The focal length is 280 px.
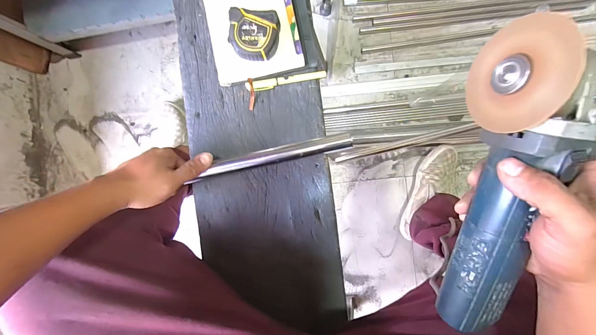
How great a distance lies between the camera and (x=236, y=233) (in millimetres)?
503

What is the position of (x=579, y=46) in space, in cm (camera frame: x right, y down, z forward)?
(18.2, -7.9, 18.0)

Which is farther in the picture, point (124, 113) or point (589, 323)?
point (124, 113)

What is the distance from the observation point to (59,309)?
34.2 centimetres

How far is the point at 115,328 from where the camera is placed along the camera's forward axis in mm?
341

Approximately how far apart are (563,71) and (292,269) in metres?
0.427

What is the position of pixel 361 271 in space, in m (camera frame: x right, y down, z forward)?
(0.200, 0.331, 0.881)

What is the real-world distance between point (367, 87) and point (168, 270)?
0.729 meters

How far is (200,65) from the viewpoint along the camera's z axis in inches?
19.68

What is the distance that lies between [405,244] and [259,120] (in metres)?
0.632

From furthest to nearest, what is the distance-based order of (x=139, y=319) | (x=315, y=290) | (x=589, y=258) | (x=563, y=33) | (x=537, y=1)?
(x=537, y=1) > (x=315, y=290) > (x=139, y=319) > (x=589, y=258) > (x=563, y=33)

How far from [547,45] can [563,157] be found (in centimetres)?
8.7

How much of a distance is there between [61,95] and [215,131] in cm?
77.0

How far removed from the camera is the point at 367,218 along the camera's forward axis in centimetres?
88.3

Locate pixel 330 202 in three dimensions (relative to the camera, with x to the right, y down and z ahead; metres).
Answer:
(0.057, 0.062, 0.488)

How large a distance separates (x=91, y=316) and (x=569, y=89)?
1.696 feet

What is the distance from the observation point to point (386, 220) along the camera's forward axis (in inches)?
34.42

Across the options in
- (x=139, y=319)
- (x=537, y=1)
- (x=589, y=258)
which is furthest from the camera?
(x=537, y=1)

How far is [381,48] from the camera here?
0.864 metres

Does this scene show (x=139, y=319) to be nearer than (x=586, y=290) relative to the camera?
No

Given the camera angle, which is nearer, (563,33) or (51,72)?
(563,33)

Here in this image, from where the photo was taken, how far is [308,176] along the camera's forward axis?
19.31 inches

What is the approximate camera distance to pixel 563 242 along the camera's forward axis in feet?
0.696
